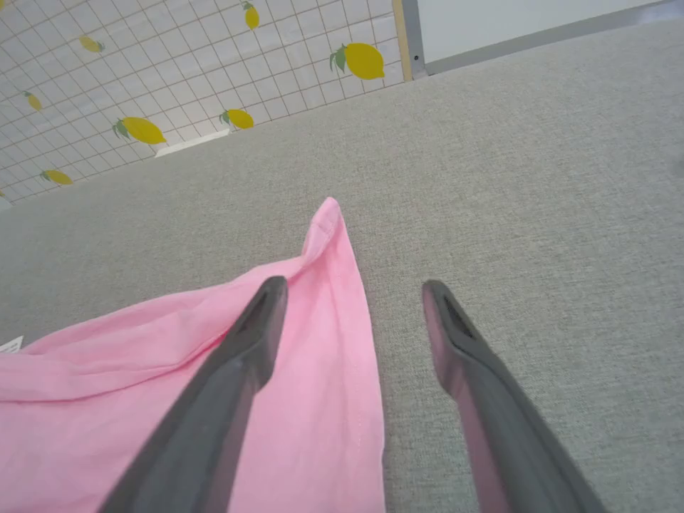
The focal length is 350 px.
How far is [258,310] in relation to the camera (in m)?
0.093

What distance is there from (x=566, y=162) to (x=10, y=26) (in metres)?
1.058

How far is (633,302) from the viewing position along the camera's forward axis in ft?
0.517

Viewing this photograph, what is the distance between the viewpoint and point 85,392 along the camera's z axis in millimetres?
196

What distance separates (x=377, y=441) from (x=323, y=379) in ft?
0.121

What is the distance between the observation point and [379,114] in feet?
1.072

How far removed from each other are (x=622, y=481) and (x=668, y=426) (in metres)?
0.028

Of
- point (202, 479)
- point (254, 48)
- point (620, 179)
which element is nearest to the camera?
point (202, 479)

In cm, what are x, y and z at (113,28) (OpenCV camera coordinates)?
(-48.1, -48.1, 71.9)

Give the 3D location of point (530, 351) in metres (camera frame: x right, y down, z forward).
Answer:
(0.085, 0.043, 0.157)

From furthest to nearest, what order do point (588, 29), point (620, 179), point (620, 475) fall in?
1. point (588, 29)
2. point (620, 179)
3. point (620, 475)

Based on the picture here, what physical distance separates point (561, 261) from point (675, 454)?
3.55 inches

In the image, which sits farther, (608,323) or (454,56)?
(454,56)

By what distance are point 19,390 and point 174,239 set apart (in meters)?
0.136

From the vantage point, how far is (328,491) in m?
0.139

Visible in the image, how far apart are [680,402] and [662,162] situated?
0.476 ft

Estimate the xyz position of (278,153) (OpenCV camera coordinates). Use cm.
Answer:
(-5.8, -9.6, 32.8)

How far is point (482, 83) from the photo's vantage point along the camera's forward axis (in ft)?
1.028

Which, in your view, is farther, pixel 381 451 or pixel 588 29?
pixel 588 29

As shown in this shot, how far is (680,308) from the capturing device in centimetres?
15.1

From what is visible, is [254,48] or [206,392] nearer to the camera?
[206,392]

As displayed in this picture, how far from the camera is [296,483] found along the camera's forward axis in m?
0.143

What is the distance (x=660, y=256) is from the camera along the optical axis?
0.167m
